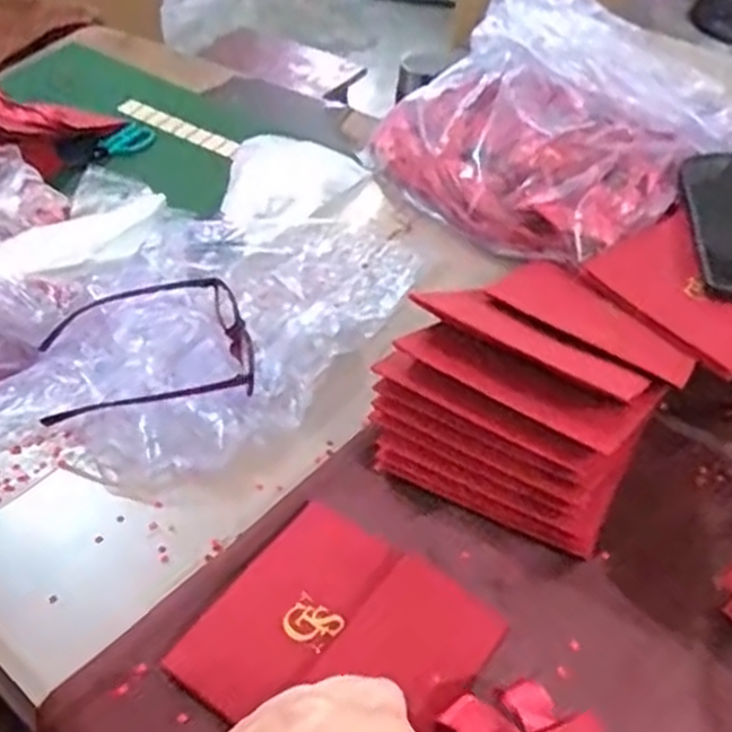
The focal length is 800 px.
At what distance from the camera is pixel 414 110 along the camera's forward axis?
75.1cm

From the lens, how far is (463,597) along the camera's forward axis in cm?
45.9

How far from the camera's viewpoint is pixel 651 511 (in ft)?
1.680

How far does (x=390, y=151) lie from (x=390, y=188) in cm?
3.5

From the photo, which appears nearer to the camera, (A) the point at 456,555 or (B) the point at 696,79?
(A) the point at 456,555

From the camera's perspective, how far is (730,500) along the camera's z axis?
0.525 metres

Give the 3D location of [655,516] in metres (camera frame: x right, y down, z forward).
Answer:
(0.179, 0.095, 0.509)

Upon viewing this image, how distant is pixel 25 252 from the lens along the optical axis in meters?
1.001

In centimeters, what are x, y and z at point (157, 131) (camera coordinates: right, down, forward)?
(-34.1, -37.7, 133.1)

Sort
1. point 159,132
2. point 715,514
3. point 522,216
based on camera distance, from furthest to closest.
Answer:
point 159,132 → point 522,216 → point 715,514

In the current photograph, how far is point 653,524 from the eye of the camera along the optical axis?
505 mm

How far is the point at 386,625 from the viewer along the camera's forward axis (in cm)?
44.0

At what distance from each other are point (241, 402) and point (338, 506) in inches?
4.22

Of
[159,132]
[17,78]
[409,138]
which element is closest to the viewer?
[409,138]

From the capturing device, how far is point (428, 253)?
69.4 cm

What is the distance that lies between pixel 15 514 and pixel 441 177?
447 millimetres

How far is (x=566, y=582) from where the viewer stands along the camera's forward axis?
472 millimetres

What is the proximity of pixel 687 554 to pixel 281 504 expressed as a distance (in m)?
0.247

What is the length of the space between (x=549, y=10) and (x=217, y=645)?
594 mm

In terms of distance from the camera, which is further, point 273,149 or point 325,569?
point 273,149

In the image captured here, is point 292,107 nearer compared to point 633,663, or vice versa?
point 633,663

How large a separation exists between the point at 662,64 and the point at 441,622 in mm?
508

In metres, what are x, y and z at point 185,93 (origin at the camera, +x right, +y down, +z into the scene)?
(-0.337, -0.499, 1.526)
